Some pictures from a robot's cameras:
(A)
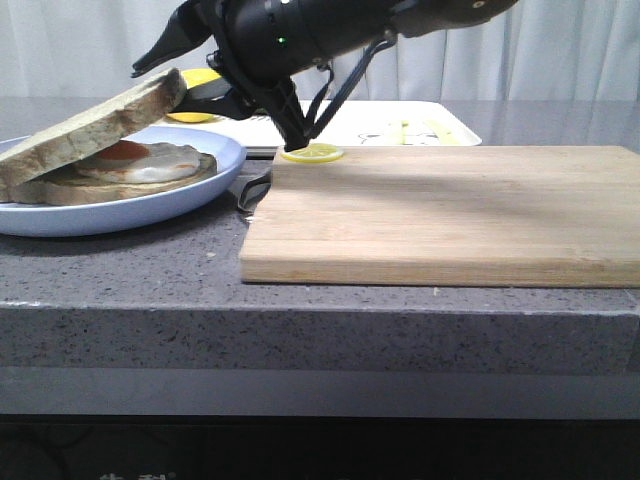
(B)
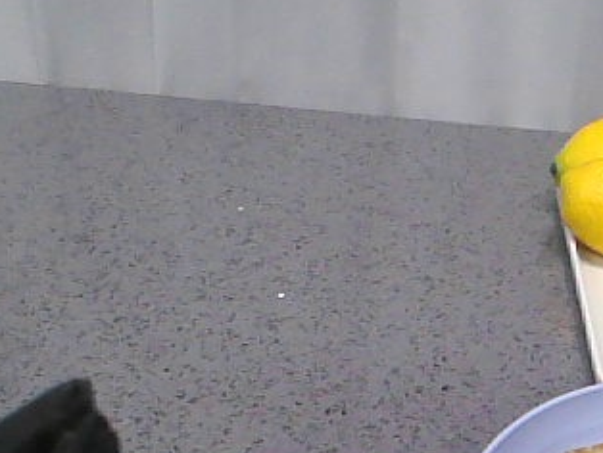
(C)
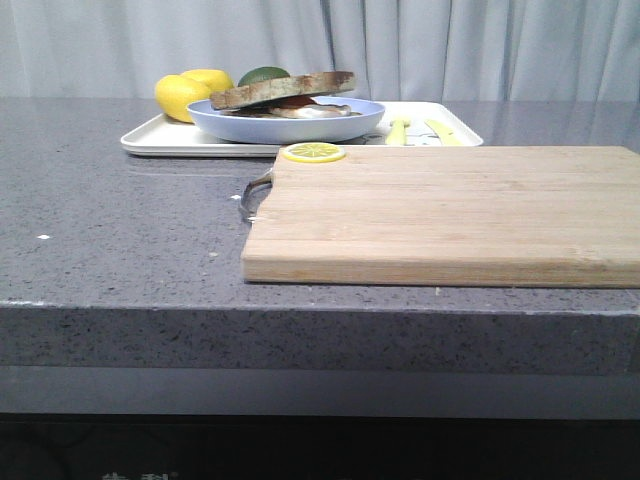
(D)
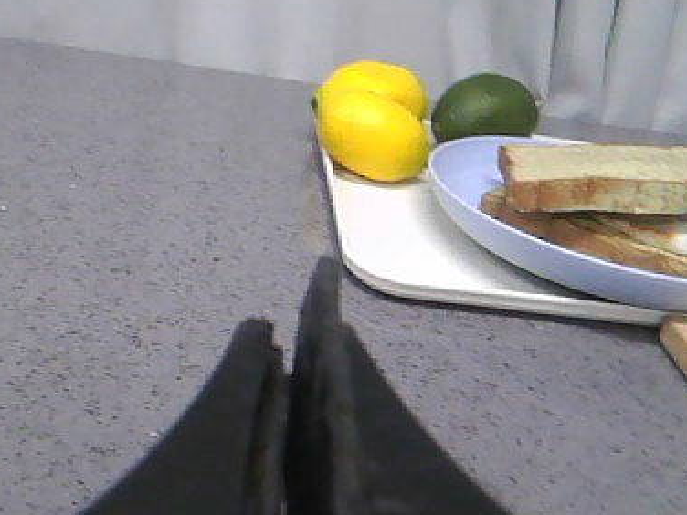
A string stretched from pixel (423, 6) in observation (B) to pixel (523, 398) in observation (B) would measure 367 mm.
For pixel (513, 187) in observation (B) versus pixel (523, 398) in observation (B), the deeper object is pixel (513, 187) in observation (B).
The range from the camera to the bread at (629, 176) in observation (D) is 510 mm.
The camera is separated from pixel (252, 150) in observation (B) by 674 mm.
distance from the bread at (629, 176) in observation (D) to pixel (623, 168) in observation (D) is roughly 21 mm
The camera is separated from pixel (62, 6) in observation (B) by 741 mm.
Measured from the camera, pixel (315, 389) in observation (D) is 109 mm away.
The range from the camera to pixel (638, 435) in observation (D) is 418 mm.
